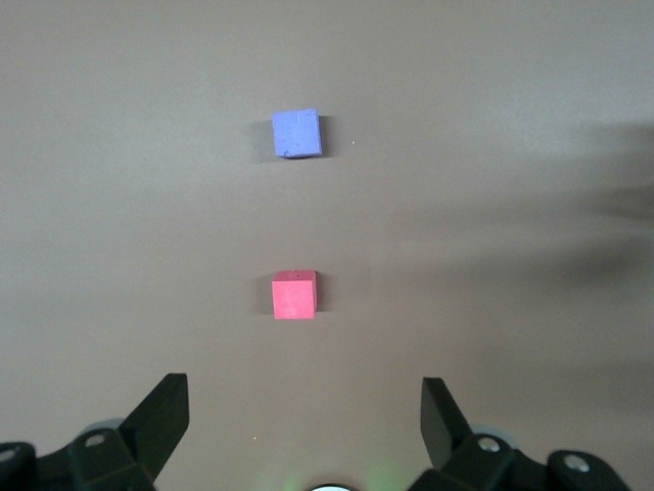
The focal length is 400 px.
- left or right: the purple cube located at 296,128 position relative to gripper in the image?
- Left
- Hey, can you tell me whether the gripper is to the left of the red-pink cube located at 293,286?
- No
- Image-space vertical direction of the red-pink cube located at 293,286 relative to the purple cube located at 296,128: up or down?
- Down
